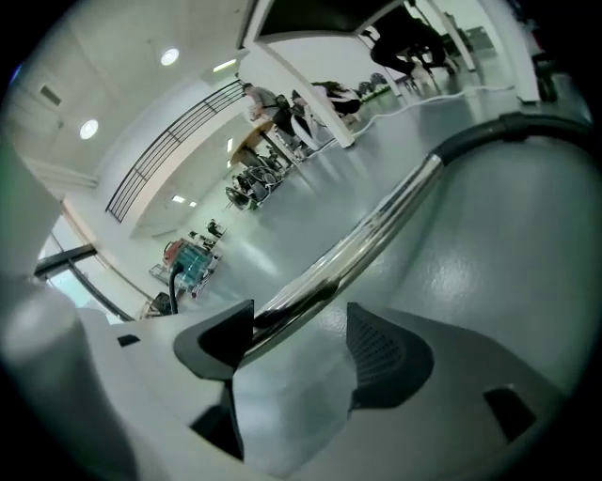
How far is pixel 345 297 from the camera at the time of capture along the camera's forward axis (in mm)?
175

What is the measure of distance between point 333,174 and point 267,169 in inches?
50.68

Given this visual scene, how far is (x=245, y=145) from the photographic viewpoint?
1831mm

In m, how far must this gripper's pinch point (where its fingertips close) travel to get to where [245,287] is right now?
0.379

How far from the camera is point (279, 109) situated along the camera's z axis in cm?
183.1

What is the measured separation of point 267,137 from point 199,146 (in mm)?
3076

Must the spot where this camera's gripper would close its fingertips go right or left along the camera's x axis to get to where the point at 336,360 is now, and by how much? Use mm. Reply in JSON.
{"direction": "right", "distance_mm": 51}

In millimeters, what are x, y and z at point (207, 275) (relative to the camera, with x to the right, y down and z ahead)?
(-773, 357, 1091)

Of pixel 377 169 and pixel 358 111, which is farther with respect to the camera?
pixel 358 111

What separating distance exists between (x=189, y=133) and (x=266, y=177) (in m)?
4.245

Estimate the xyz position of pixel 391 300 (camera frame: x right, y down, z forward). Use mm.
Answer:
(103, 72, 130)

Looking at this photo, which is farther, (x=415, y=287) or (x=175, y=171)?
(x=175, y=171)

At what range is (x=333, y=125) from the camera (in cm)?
54.5

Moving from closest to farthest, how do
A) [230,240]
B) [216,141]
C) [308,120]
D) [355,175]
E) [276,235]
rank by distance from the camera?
[355,175], [276,235], [308,120], [230,240], [216,141]

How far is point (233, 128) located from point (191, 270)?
5471 millimetres

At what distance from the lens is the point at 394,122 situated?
0.433 metres

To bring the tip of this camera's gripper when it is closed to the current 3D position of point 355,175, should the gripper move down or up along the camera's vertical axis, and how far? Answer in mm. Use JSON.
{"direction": "up", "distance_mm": 229}

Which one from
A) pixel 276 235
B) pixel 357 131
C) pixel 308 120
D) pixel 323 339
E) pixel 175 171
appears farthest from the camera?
pixel 175 171

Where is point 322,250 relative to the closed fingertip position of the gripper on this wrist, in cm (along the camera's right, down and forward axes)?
(5.7, -2.2, 17.3)

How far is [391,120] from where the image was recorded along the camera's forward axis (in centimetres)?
46.9

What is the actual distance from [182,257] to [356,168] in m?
1.361

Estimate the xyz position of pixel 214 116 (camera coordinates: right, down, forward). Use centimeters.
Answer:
(-264.1, -380.6, 342.9)

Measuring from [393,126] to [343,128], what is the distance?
0.222m

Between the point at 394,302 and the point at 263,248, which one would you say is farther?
the point at 263,248

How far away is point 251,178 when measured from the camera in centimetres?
155.2

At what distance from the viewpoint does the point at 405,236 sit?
0.536 feet

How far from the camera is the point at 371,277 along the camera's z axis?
167 millimetres
